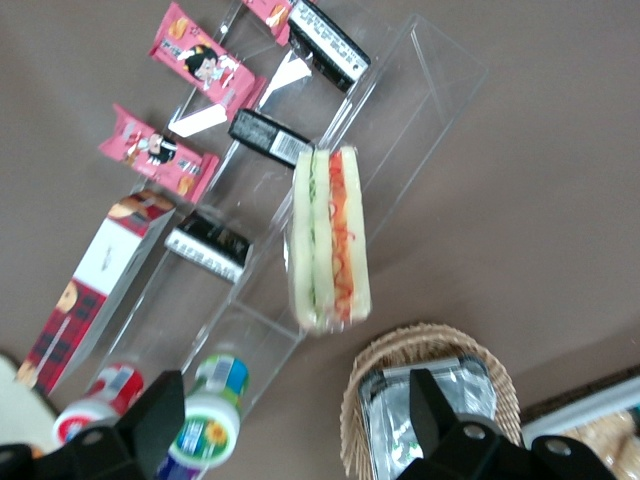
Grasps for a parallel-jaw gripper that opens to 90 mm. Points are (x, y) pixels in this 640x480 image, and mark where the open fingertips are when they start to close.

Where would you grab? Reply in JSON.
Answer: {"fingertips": [[199, 269], [239, 225]]}

